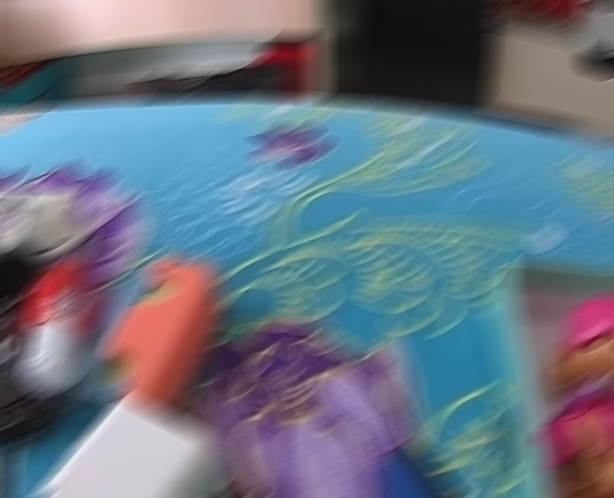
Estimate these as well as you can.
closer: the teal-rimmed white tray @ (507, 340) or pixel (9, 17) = the teal-rimmed white tray @ (507, 340)
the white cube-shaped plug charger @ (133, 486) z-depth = 11 centimetres
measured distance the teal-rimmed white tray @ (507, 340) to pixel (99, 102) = 159 centimetres
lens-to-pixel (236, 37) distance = 141 centimetres
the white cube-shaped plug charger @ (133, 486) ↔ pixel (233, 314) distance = 9 centimetres
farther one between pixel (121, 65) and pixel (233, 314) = pixel (121, 65)
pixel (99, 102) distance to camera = 147 centimetres
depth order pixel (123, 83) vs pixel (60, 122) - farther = pixel (123, 83)
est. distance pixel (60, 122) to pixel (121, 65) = 135 centimetres
